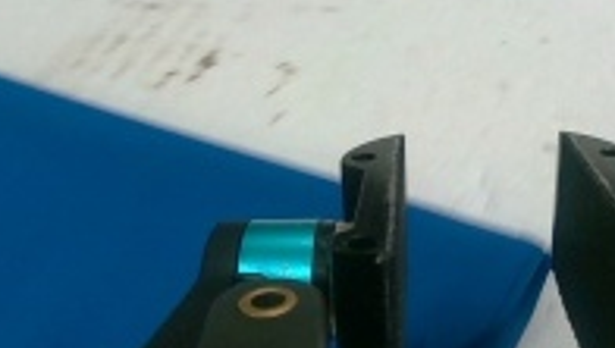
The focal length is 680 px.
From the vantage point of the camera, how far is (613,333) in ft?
0.267

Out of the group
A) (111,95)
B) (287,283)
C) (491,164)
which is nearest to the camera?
(287,283)

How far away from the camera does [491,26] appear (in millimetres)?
213

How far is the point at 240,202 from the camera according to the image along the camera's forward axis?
0.195 m

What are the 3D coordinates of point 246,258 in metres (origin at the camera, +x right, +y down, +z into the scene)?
(-0.007, 0.011, 0.087)

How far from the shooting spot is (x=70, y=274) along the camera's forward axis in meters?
0.200

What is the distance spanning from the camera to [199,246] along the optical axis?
19.0cm

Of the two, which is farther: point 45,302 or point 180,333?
point 45,302

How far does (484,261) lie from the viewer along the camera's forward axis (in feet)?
0.505

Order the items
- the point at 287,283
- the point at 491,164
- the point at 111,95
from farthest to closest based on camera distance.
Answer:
the point at 111,95 > the point at 491,164 > the point at 287,283

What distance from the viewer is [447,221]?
16.4cm

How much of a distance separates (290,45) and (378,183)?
152 mm

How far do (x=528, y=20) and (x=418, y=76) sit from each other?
0.040m

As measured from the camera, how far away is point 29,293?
0.659 feet

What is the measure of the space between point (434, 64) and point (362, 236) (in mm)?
139

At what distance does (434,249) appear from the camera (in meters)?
0.160

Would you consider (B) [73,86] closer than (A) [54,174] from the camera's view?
No

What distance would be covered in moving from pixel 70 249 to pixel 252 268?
13.4cm

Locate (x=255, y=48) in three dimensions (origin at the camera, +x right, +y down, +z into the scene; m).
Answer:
(-0.017, -0.043, 0.243)

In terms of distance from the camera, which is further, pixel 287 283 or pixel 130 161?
pixel 130 161

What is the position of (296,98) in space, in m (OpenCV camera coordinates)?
(-0.003, -0.024, 0.219)

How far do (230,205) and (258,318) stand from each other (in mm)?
126

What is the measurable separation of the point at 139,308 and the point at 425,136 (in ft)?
0.293
